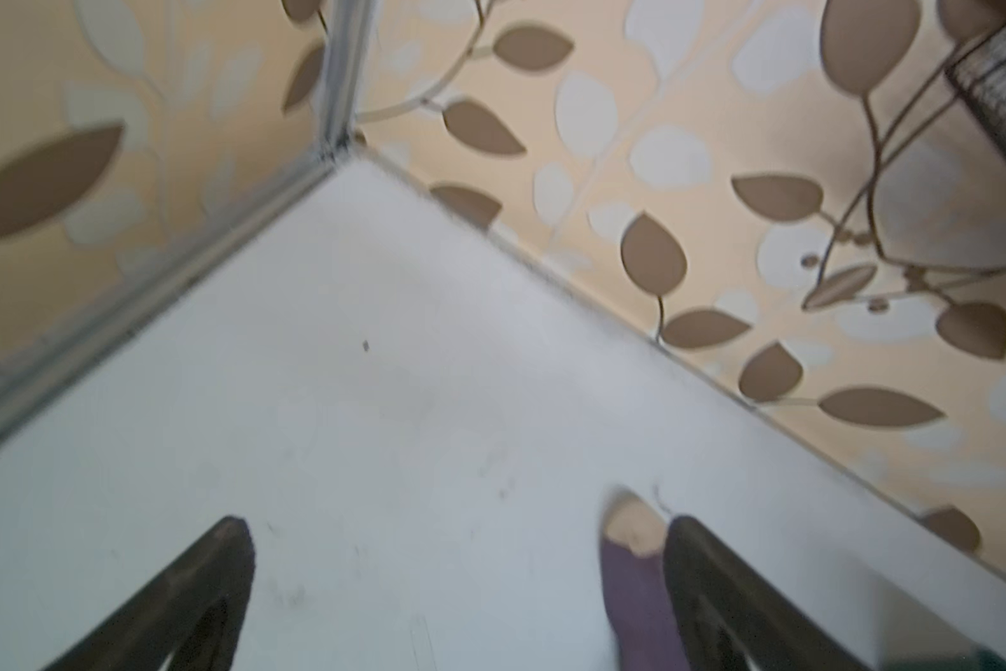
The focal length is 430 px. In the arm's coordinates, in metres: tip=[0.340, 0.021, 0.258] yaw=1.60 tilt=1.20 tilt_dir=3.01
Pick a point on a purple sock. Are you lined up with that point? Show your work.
Purple sock: pixel (636, 603)
Where the gripper would land if it went straight down: (301, 635)
Gap right in the image ≈ 0.266 m
Gap up in the image ≈ 0.024 m
Image right, in the arm's axes = (cos(yaw), sin(yaw)) = (cos(1.60), sin(1.60)) = (-0.029, 1.000)
Image up, in the arm's axes = (-sin(yaw), cos(yaw)) = (-1.000, -0.029)
Move = gap right * image right + gap up * image up = 0.266 * (-0.029, 1.000) + 0.024 * (-1.000, -0.029) = (-0.032, 0.265) m
Target = tip + move = (0.340, 0.021) + (-0.032, 0.265) = (0.308, 0.286) m
Distance to move = sqrt((-0.032)^2 + 0.265^2) = 0.267 m
Lined up (within 0.02 m)? 0.267 >= 0.02, so no
